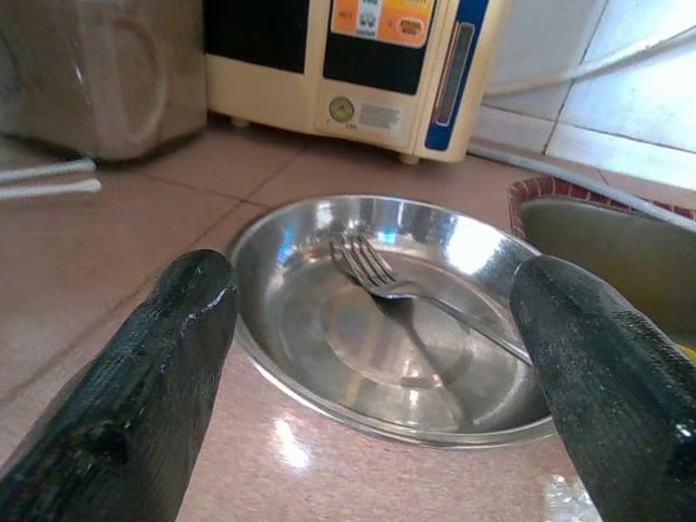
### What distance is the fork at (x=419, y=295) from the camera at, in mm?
about 226 mm

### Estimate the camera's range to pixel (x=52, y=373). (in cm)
about 16.3 cm

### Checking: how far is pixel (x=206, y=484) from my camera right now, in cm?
about 13.6 cm

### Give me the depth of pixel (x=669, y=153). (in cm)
about 45.7 cm

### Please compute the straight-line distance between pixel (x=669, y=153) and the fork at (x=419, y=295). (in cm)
about 40.2 cm

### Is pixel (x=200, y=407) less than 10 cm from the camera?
yes

